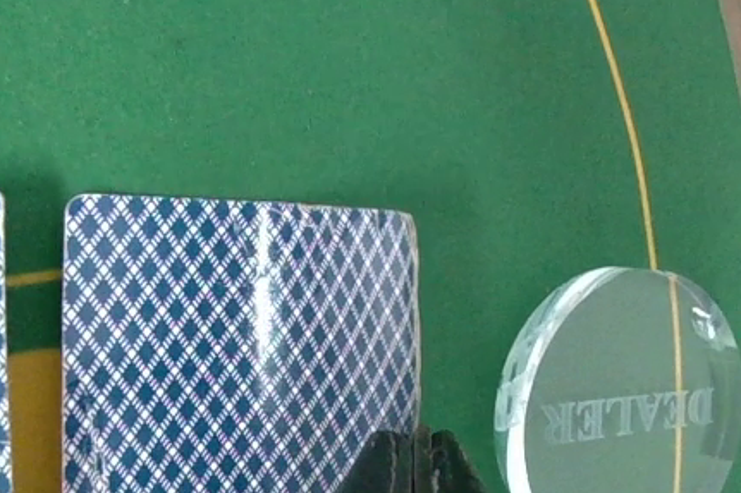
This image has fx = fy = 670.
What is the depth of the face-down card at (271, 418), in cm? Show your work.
Actual size ≈ 5.1 cm
Endpoints: (62, 417), (414, 419)
Size in the image = √((414 − 62)² + (419 − 417)²) = 352 px
Distance = focal length × actual size / size in the image = 670 × 5.1 / 352 = 9.7 cm
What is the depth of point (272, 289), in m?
0.102
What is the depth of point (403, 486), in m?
0.081
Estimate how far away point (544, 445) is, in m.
0.129
